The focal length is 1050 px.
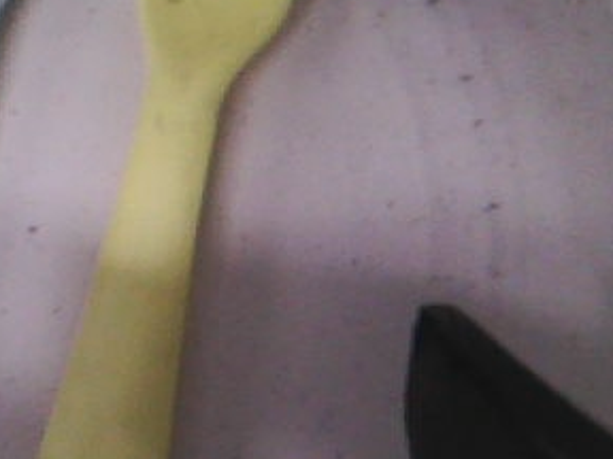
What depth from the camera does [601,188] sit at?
0.156m

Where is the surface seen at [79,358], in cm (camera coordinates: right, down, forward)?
(-3.3, 1.9, 15.4)

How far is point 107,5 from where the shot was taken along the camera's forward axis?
16.2 cm

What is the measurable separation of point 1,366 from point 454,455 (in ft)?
0.269

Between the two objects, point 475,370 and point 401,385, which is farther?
point 401,385

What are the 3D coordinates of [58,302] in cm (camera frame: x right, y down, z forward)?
(-3.8, 1.1, 16.0)

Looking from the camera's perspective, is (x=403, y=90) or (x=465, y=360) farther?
(x=403, y=90)

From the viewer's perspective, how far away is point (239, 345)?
0.165 metres

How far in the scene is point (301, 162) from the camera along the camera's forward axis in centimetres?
16.8

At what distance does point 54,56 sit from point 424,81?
59mm

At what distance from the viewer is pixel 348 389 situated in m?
0.167

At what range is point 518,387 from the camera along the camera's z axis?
9.9 centimetres

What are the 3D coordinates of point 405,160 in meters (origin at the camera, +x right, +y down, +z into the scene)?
(0.016, -0.011, 0.170)

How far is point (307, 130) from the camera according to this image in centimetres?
16.9

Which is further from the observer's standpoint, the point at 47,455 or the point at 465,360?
the point at 47,455

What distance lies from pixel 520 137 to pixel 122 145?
0.201ft

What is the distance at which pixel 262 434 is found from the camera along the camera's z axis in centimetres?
16.5

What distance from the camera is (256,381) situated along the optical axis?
0.542 ft

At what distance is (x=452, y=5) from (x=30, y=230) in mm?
76

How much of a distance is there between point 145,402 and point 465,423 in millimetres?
65

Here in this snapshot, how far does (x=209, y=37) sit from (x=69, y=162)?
0.097 ft
